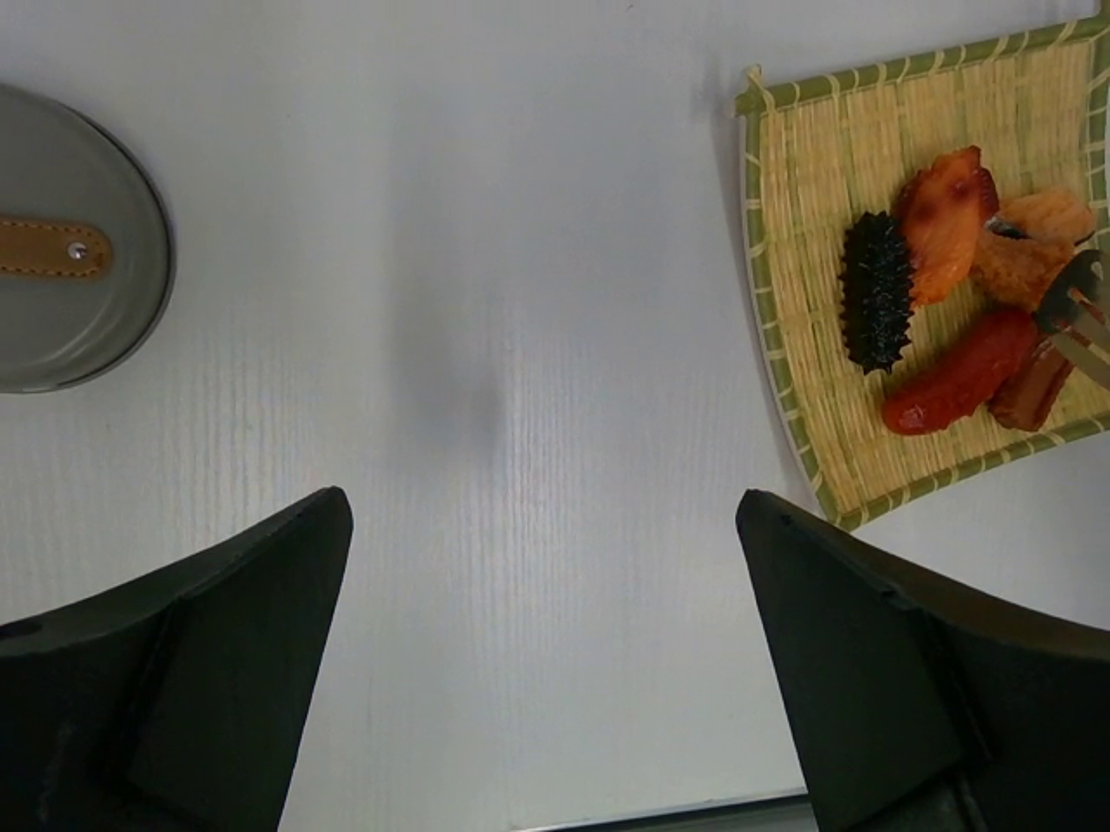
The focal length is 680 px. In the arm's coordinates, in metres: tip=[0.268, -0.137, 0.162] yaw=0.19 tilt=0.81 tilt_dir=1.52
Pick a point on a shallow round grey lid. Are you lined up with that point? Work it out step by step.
Shallow round grey lid: pixel (66, 330)
Going straight down, the gripper lands at: (467, 435)
Offset right in the image ≈ -0.145 m
Offset up in the image ≈ 0.041 m
Image right, in the arm's axes = (cos(yaw), sin(yaw)) = (cos(0.19), sin(0.19)) = (0.982, 0.189)
Image up, in the arm's axes = (-sin(yaw), cos(yaw)) = (-0.189, 0.982)
Move = offset right × image right + offset up × image up = -0.145 × (0.982, 0.189) + 0.041 × (-0.189, 0.982) = (-0.150, 0.013) m
Goal = tip + move = (0.268, -0.137) + (-0.150, 0.013) = (0.118, -0.124) m
Length of the move = √((-0.150)² + 0.013²) = 0.151 m
Lined up (within 0.02 m)? 0.151 ≥ 0.02, so no
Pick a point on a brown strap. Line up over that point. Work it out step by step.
Brown strap: pixel (37, 247)
Going straight down, the gripper lands at: (467, 435)
Offset right in the image ≈ -0.150 m
Offset up in the image ≈ 0.069 m
Image right, in the arm's axes = (cos(yaw), sin(yaw)) = (cos(0.19), sin(0.19)) = (0.982, 0.189)
Image up, in the arm's axes = (-sin(yaw), cos(yaw)) = (-0.189, 0.982)
Move = offset right × image right + offset up × image up = -0.150 × (0.982, 0.189) + 0.069 × (-0.189, 0.982) = (-0.160, 0.039) m
Goal = tip + move = (0.268, -0.137) + (-0.160, 0.039) = (0.108, -0.098) m
Length of the move = √((-0.160)² + 0.039²) = 0.165 m
Already lined up (within 0.02 m)? 0.165 ≥ 0.02, so no
